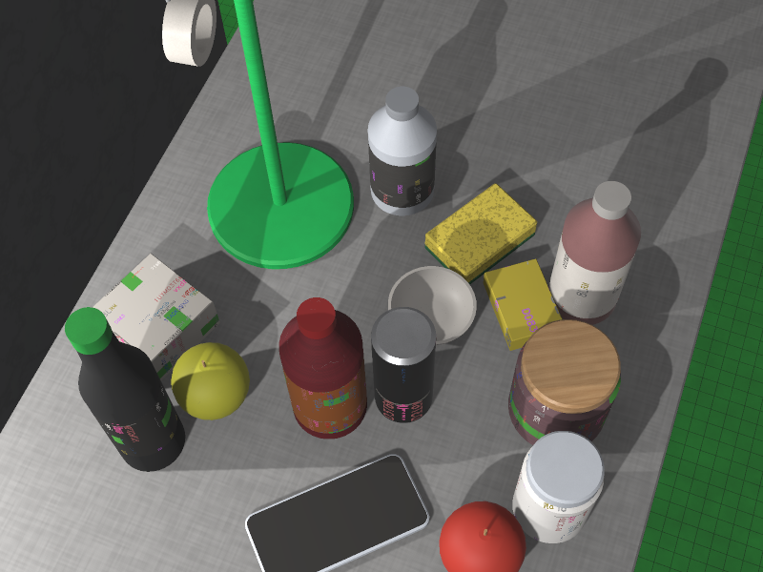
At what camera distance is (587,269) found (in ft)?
3.04

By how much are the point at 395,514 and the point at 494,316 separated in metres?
0.22

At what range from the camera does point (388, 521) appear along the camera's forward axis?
0.92 meters

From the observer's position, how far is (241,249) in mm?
1048

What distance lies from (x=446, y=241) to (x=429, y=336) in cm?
19.0

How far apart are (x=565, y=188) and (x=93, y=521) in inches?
21.91

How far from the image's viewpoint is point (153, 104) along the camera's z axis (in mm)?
1555

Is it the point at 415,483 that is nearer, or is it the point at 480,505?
the point at 480,505

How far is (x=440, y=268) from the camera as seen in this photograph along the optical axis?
1.02 metres

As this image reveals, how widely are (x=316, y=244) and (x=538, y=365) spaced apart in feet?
0.90

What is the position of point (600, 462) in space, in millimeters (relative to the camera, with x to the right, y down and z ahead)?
(171, 138, 836)

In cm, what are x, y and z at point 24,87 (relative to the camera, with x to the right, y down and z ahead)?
(-40.9, -22.8, 122.8)

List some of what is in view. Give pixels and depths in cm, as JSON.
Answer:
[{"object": "bottle", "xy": [402, 153], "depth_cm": 99.0}, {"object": "jar", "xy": [558, 486], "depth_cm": 82.7}]

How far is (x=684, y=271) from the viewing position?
1043 mm

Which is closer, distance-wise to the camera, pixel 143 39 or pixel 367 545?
pixel 367 545

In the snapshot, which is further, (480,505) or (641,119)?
(641,119)

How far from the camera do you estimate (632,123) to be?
3.706ft

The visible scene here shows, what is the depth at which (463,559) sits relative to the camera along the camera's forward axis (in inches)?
33.65
